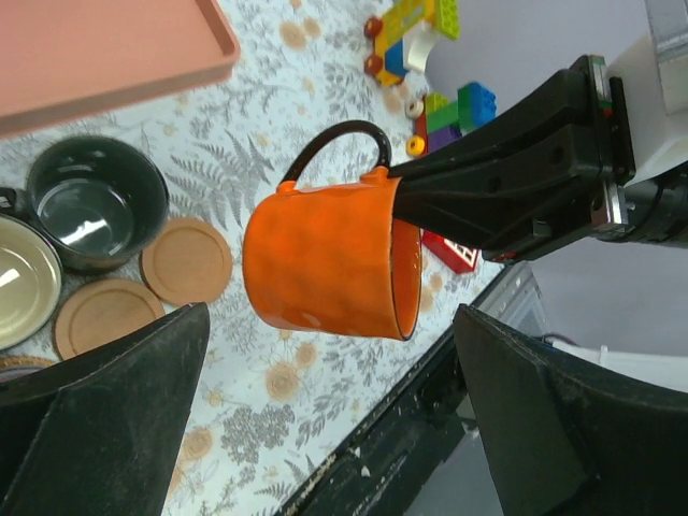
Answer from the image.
Give a pixel on an orange cup, and its distance along the optical axis in m.
column 328, row 259, 0.205 m
Between the point at column 208, row 235 and the point at column 80, row 54, how far is it? Reply in plain English.
Somewhere around 0.196 m.
Of the two, the point at column 625, row 45 and the point at column 145, row 468, which is closest to the camera? Reply in plain English.
The point at column 145, row 468.
